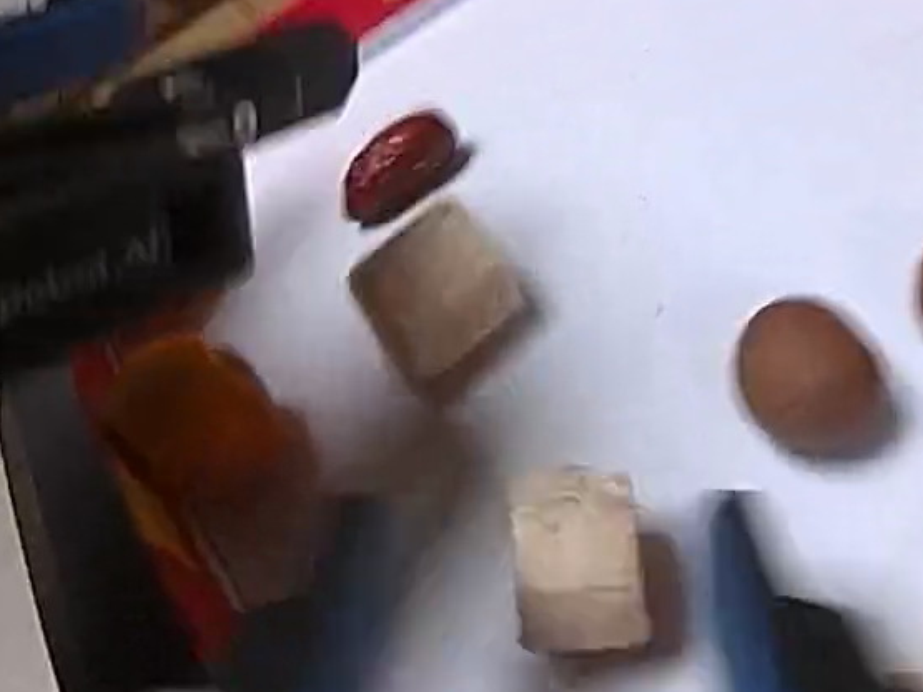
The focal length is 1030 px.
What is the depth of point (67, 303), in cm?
10.5
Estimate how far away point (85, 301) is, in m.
0.107
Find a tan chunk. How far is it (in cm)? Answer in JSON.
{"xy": [571, 519], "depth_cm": 13.6}
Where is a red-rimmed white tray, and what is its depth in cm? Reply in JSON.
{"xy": [757, 30], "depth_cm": 24.2}
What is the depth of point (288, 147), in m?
0.270
